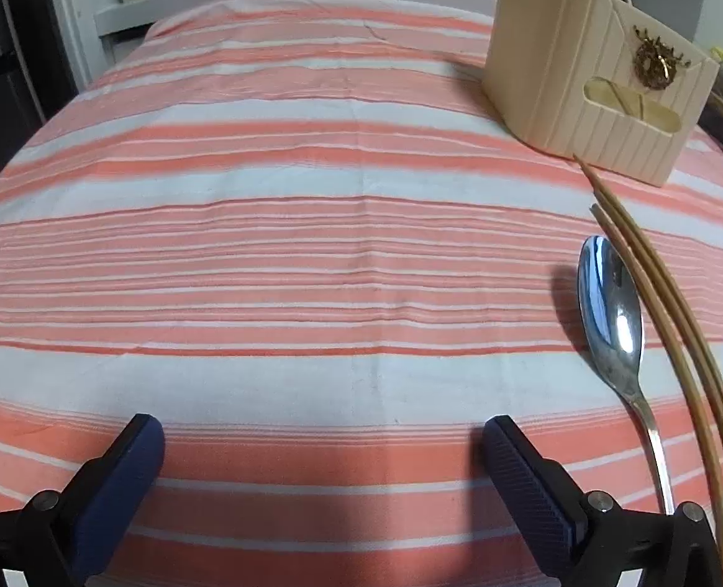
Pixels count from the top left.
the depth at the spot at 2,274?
13.4 cm.

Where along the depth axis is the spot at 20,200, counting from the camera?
16.8 cm.

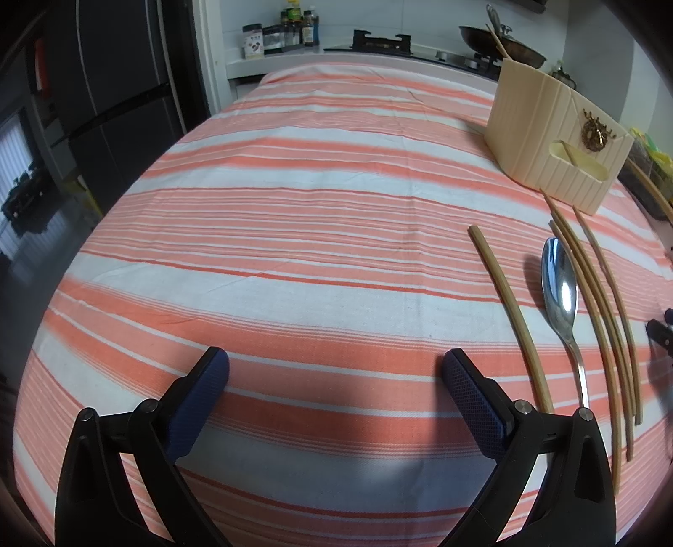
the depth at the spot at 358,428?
9.2 cm.

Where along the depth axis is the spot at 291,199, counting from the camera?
17.5 cm.

